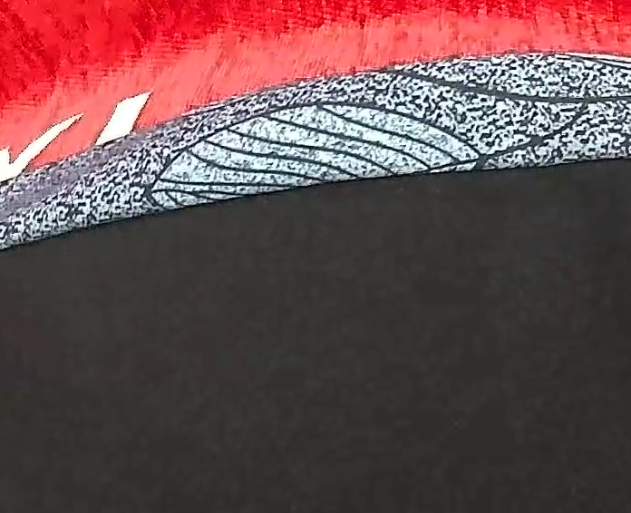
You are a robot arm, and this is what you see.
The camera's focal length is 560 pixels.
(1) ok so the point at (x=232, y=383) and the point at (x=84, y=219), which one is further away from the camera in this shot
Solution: point at (x=84, y=219)
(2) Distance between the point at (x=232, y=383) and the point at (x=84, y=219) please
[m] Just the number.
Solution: 0.068
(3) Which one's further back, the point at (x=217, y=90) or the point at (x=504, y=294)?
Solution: point at (x=217, y=90)
